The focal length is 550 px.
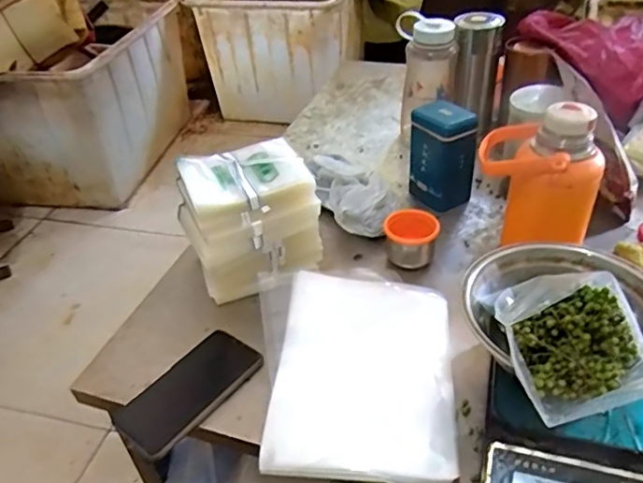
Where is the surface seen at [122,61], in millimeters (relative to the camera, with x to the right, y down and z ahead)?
(-547, -495, 1506)

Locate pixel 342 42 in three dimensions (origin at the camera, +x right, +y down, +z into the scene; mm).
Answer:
(75, -713, 1963)

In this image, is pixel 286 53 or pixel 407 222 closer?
pixel 407 222

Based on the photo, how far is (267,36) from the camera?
187.8 cm

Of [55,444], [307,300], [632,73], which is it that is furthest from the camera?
[55,444]

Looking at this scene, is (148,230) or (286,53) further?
(286,53)

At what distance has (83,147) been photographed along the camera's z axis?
1.524 metres

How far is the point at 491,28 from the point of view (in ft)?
3.028

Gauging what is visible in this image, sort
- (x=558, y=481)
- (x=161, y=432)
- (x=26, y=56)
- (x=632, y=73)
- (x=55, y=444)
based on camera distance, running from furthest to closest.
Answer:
(x=26, y=56)
(x=55, y=444)
(x=632, y=73)
(x=161, y=432)
(x=558, y=481)

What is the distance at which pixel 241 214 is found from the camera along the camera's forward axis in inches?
24.53

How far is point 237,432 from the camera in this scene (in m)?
0.547

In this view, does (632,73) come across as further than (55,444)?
No

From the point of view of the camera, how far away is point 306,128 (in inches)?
41.84

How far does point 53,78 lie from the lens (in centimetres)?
136.7

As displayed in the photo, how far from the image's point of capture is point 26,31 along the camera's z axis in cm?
141.6

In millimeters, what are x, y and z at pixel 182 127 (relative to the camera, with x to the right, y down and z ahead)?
(-524, -429, 2065)

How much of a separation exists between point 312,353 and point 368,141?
527 mm

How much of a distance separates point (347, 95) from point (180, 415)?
0.813m

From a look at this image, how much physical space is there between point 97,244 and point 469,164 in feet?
3.703

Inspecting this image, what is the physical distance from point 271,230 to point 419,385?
0.793 ft

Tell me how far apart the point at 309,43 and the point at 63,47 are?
0.809 meters

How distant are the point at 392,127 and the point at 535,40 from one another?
0.288 meters

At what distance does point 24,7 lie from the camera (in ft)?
4.548
